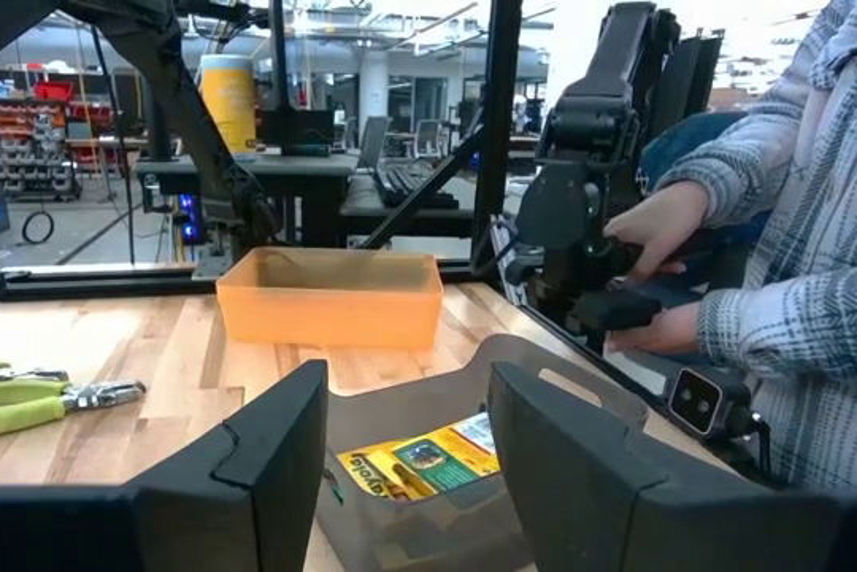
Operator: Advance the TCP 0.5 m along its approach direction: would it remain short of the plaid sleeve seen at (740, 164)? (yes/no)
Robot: No.
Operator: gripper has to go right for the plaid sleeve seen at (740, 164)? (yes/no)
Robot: Yes.
